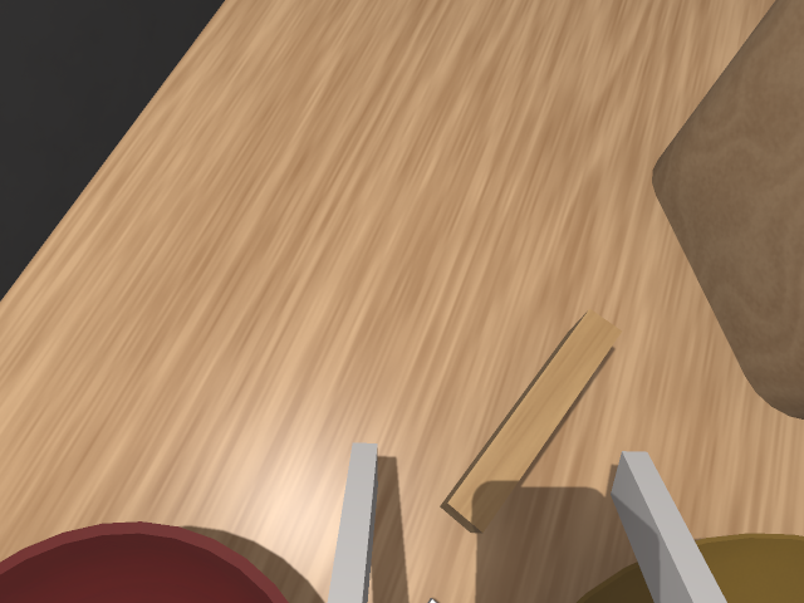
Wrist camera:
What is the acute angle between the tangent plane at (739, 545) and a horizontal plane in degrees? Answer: 41 degrees
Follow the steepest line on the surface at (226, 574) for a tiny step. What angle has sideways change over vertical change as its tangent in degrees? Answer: 30 degrees
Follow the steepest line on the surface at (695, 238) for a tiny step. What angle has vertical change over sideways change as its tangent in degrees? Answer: 90 degrees
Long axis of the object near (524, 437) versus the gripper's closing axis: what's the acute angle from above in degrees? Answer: 53 degrees
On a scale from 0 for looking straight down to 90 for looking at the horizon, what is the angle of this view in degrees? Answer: 23 degrees
